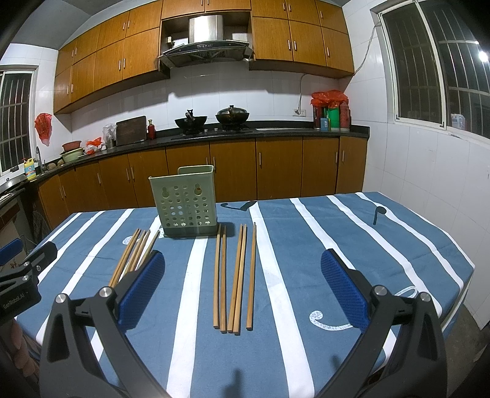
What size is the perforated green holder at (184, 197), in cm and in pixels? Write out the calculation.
True size ≈ 15.9 cm
Edges: (180, 167), (185, 236)
Size in pixels = √((185 − 180)² + (236 − 167)²) = 69 px
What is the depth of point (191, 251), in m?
0.363
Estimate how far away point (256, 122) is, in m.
1.995
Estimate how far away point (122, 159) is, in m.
1.450
